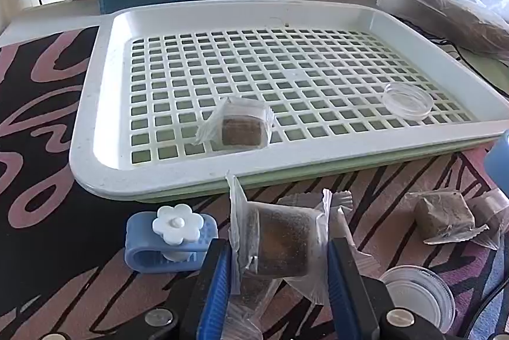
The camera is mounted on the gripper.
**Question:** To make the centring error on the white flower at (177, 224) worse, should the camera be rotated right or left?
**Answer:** right

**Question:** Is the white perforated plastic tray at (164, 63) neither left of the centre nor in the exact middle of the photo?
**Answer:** no

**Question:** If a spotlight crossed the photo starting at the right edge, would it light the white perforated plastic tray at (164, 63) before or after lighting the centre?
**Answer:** after

